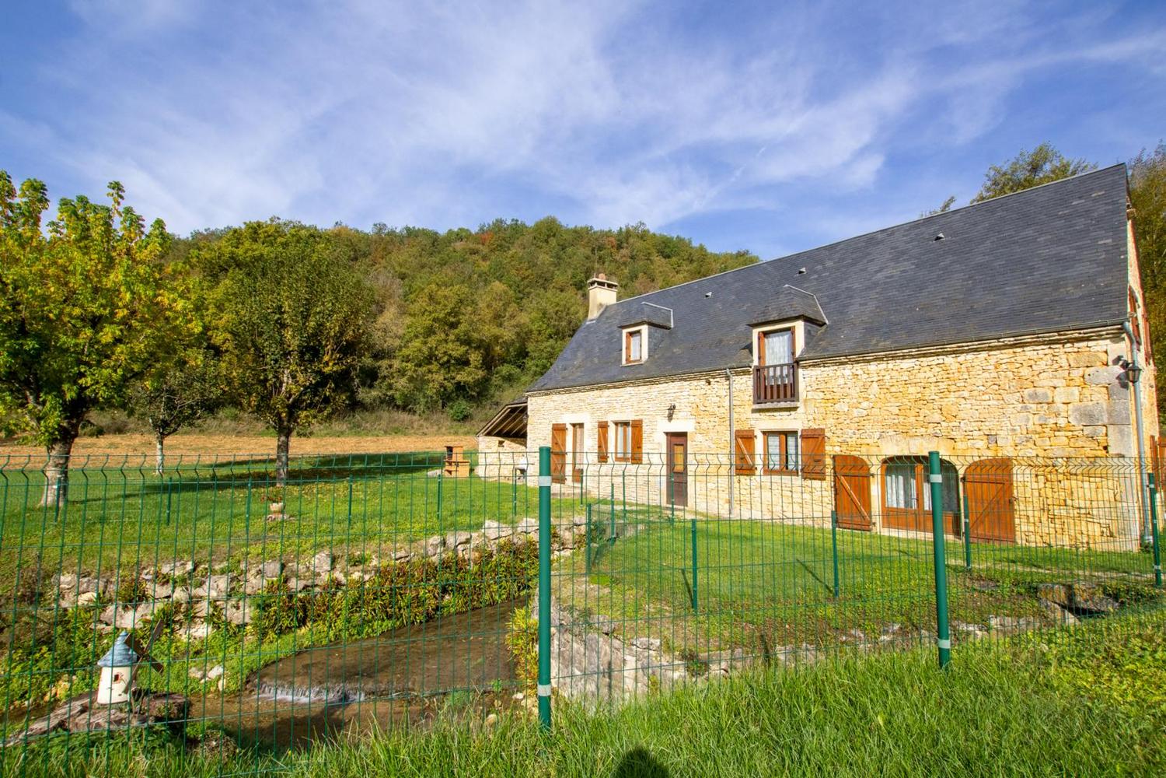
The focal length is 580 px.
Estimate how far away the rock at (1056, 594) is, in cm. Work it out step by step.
Edges: (1038, 593), (1070, 595)
True span: about 34.9 cm
Apparent span = sqrt((1070 - 1038)^2 + (595 - 593)^2) = 32 px
Depth = focal length * true span / apparent span = 580 * 34.9 / 32 = 632.6 cm
